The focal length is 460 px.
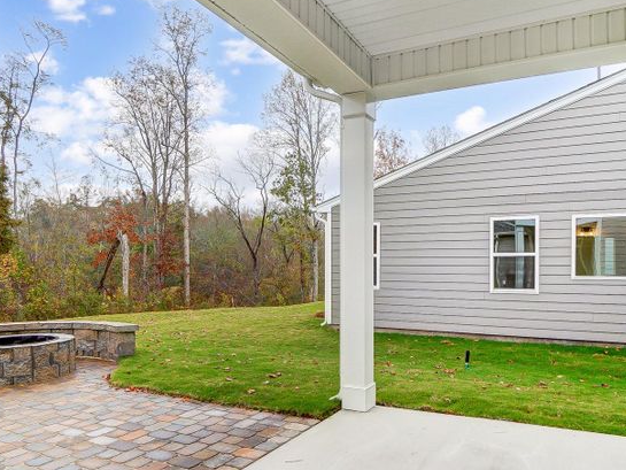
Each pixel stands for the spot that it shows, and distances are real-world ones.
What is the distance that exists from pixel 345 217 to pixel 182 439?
2.23 meters

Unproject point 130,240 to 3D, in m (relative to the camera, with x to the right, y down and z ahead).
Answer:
(-5.48, 0.24, 14.24)

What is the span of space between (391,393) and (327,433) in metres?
1.28

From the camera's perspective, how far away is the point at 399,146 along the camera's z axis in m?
17.1

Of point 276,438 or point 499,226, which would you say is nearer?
point 276,438

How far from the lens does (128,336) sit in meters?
6.54

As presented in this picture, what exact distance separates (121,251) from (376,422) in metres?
12.5

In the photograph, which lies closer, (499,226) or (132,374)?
(132,374)

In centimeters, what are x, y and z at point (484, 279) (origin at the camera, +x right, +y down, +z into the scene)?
(299, 80, 770)

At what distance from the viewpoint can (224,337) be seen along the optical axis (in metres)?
8.11

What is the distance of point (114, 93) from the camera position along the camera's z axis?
14.7m

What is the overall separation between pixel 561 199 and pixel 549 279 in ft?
4.28

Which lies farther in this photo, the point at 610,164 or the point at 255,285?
the point at 255,285

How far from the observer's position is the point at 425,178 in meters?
8.35

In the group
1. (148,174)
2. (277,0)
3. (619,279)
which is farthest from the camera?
(148,174)

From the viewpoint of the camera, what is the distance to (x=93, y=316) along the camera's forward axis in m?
11.0

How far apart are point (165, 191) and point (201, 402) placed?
1162 centimetres

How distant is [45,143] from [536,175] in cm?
1219

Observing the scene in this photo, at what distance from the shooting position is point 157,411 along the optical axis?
409 cm

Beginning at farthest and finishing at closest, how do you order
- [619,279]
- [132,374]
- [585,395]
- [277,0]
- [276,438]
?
[619,279] → [132,374] → [585,395] → [276,438] → [277,0]

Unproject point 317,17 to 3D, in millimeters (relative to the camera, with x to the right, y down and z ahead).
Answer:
(44, -1422, 3158)

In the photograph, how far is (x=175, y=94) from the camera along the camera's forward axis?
1513 centimetres

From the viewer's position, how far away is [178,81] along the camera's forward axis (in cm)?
1513
